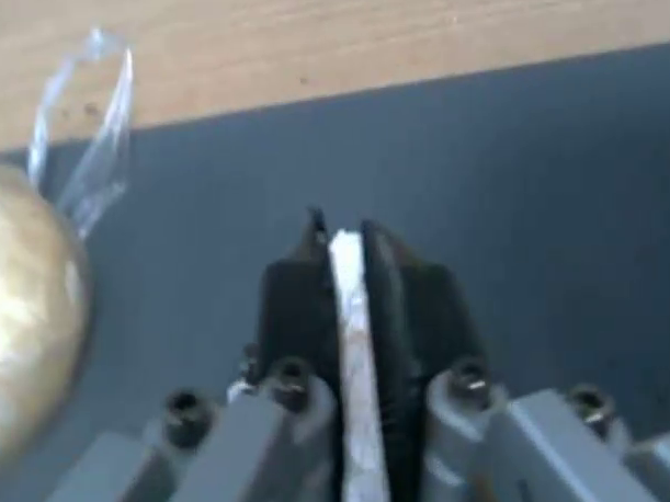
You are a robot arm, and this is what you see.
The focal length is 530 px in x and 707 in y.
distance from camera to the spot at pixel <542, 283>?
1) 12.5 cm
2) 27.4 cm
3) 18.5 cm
3
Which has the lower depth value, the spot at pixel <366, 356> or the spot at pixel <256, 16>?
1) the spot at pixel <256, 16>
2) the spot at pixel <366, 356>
2
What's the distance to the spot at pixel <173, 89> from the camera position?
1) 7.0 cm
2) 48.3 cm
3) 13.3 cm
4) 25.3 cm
4
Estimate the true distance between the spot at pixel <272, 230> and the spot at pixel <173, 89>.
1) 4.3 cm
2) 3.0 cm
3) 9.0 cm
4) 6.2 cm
3
